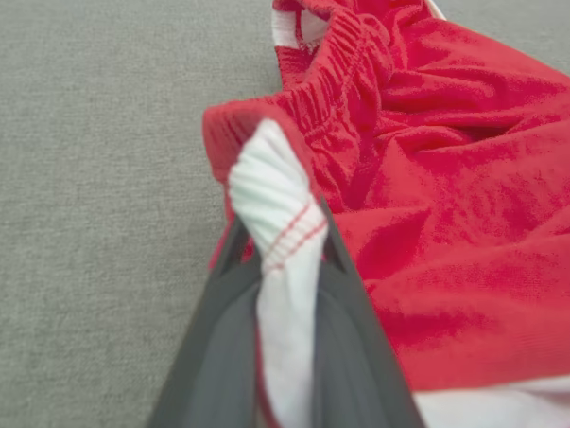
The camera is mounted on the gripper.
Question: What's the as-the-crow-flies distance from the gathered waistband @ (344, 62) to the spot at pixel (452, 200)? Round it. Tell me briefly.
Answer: Approximately 7 cm.

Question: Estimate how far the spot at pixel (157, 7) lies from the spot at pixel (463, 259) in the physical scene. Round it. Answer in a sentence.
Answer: It's about 26 cm.

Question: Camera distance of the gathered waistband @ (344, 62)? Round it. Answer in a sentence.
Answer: It's 18 cm away.

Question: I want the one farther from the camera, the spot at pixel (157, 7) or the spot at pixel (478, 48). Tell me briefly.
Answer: Farther: the spot at pixel (157, 7)

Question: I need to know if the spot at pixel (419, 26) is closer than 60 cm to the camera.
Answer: Yes.

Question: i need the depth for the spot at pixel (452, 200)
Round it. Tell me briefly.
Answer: Somewhere near 17 cm.

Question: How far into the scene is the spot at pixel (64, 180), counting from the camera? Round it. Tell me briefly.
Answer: 19 cm, roughly.

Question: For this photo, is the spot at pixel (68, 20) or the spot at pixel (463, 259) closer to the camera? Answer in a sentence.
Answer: It's the spot at pixel (463, 259).

